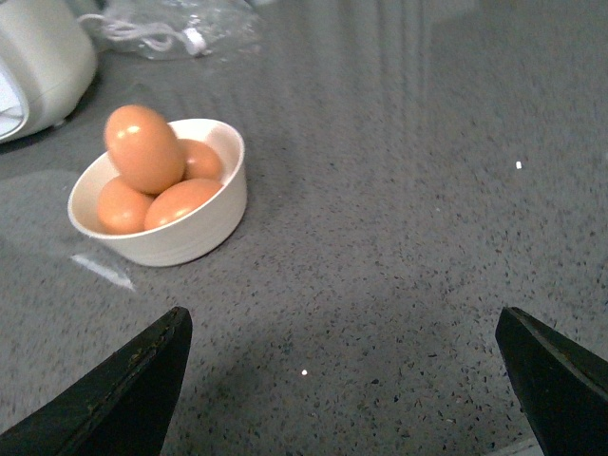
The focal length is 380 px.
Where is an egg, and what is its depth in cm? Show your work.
Pixel: (144, 149)
Edge pixels: (119, 109), (167, 187)
Span in the image = sqrt((167 - 119)^2 + (187 - 109)^2) = 92 px
Actual span: about 5.3 cm
Distance = focal length * actual span / span in the image = 380 * 5.3 / 92 = 21.9 cm
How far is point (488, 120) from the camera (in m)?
0.29
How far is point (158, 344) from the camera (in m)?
0.08
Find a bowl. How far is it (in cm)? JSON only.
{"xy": [184, 239], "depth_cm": 22.7}
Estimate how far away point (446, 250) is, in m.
0.22
